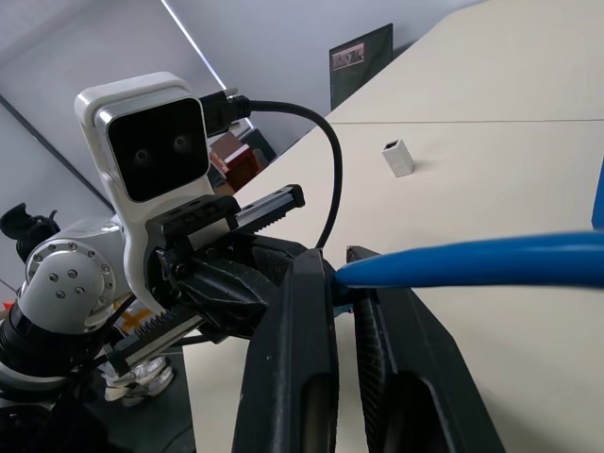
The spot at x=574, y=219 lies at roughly 9 inches from the camera.
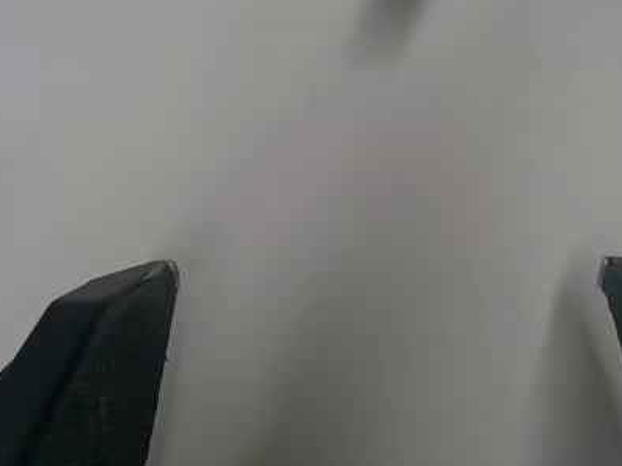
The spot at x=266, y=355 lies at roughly 4 inches from the camera.
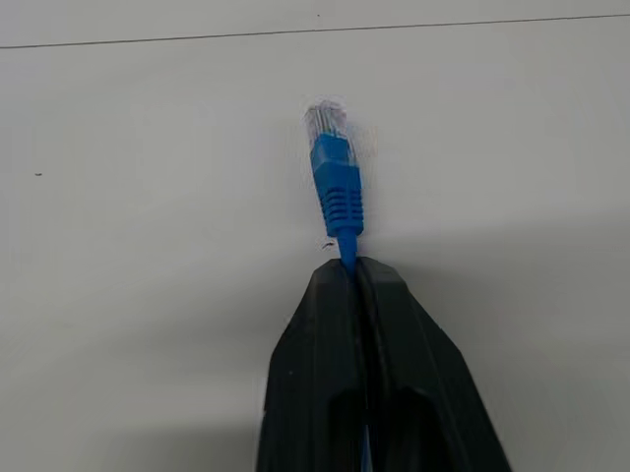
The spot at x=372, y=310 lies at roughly 3 inches from the camera.
